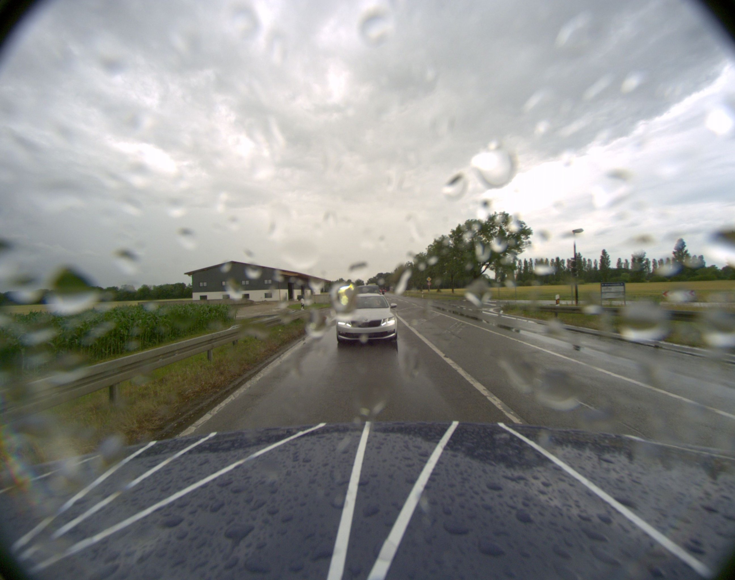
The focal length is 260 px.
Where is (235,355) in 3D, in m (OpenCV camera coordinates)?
(-3.29, 1.55, 6.35)

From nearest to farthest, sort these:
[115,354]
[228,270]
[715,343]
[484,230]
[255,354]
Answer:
[255,354]
[715,343]
[115,354]
[484,230]
[228,270]

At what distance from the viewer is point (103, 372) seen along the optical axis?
8.32m

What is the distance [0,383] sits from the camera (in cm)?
728

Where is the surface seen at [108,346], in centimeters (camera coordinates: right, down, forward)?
(-1027, 213, 1019)

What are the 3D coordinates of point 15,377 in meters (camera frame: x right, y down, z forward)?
(-10.38, 2.49, 7.57)

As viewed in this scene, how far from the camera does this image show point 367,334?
705 cm

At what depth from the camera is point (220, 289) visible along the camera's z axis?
6579 cm

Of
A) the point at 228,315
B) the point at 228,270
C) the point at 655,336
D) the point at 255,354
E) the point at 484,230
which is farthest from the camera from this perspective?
the point at 228,270

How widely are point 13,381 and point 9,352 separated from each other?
1.25 metres

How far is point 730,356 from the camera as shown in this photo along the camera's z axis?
5.59m

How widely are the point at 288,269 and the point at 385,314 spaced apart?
199 feet

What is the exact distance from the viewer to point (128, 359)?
31.6 ft

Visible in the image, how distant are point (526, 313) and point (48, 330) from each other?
69.4ft

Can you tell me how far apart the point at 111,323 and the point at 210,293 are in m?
62.7

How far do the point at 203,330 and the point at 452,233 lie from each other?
35823 millimetres

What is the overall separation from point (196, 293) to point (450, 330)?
72.6 metres

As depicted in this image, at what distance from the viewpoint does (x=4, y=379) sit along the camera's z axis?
734 cm

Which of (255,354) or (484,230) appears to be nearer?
(255,354)

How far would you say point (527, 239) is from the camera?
38255mm

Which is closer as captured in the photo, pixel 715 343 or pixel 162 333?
pixel 715 343

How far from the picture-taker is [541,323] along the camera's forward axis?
1134 centimetres

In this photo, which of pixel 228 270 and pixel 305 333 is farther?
pixel 228 270
